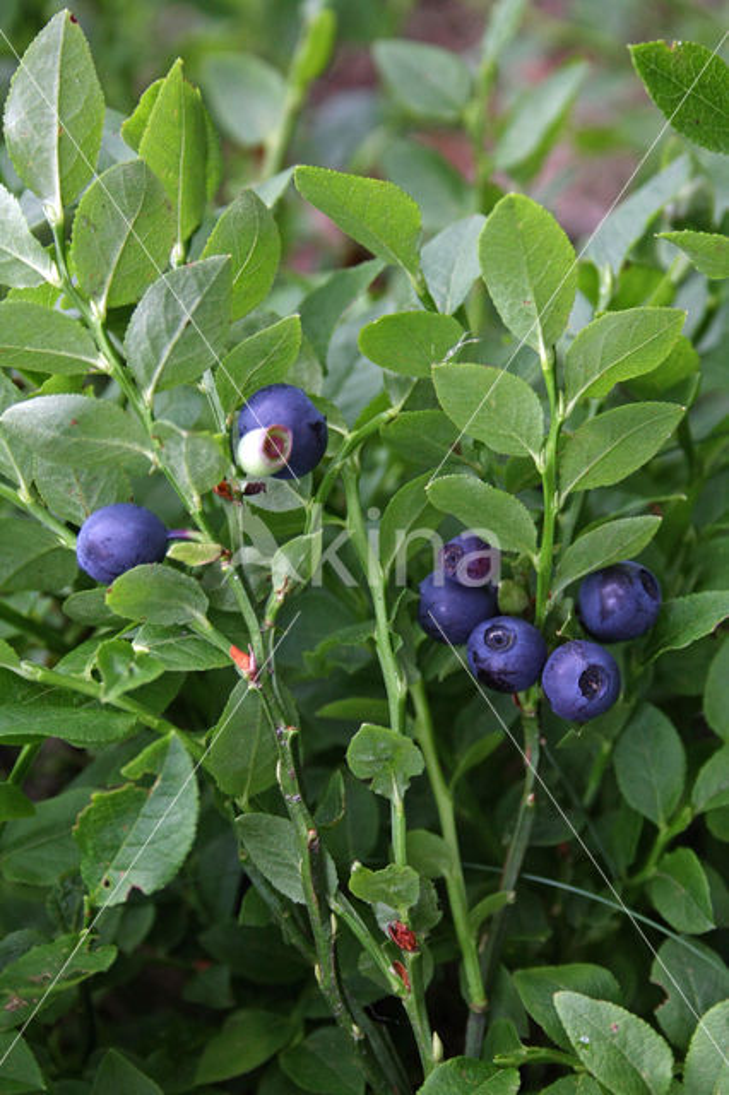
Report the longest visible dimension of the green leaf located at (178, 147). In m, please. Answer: 0.016
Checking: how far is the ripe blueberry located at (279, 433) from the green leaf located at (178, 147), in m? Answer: 0.030
